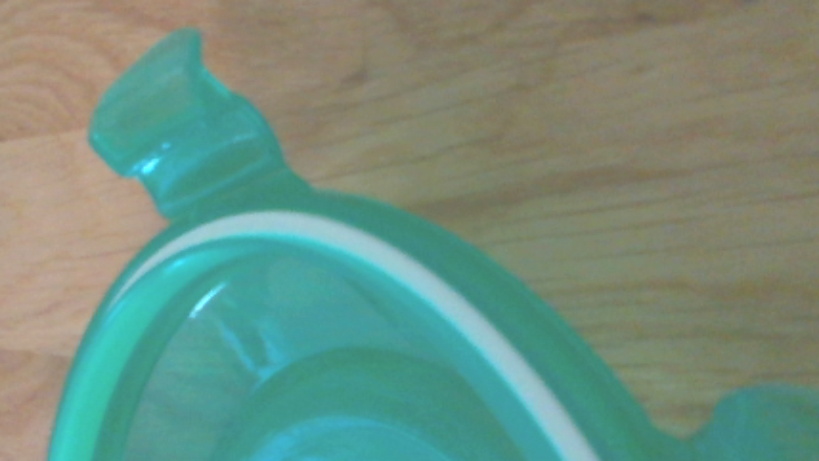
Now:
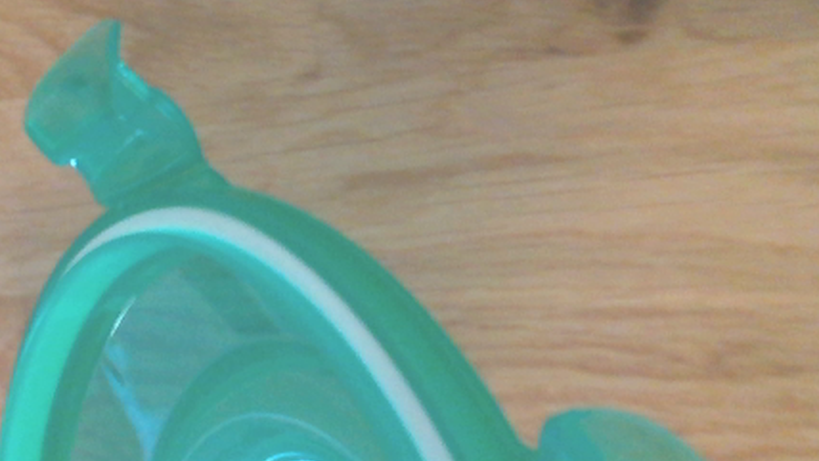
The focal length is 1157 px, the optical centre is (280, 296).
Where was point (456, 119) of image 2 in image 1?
[521, 125]
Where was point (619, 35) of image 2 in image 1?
out of view
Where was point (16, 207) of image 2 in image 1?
[80, 253]
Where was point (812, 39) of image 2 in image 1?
out of view
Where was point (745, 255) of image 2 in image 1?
out of view
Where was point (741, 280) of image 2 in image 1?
out of view
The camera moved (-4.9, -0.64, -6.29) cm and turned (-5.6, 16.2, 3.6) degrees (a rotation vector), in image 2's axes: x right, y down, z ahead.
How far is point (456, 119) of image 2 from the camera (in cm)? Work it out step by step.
Match in image 1: (521, 125)
Lens distortion: small
Without the rotation = (521, 125) rotated by (5.6, -16.2, -3.6) degrees = (177, 6)
Parallax in x = 177 − 456 = -279 px
Pixels from centre = 177 − 280 = -103 px
Depth = (focal length × move right − pixels from centre × move ahead) ÷ parallax = (1157 × (-4.9) − (-103) × (-6.29)) ÷ (-279) = (-5669.3 − 647.87) ÷ (-279) = -6317.17 ÷ (-279) = 22.6 cm
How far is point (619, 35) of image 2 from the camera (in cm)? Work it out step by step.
Match in image 1: out of view, so can't triangulate
Estimated depth ≈ 20.5 cm
